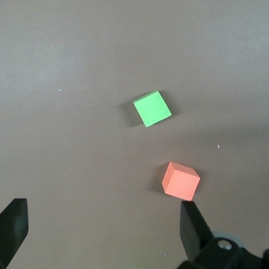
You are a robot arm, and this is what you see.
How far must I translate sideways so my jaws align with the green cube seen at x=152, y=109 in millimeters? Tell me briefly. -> 77 mm to the right, roughly.
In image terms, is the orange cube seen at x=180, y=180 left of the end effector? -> No
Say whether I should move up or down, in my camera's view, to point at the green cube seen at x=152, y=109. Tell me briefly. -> Up, toward the green cube seen at x=152, y=109.
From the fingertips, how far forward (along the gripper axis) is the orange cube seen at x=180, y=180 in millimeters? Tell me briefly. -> 405 mm forward.
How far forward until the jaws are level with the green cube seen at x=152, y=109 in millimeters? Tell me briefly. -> Around 395 mm to go.
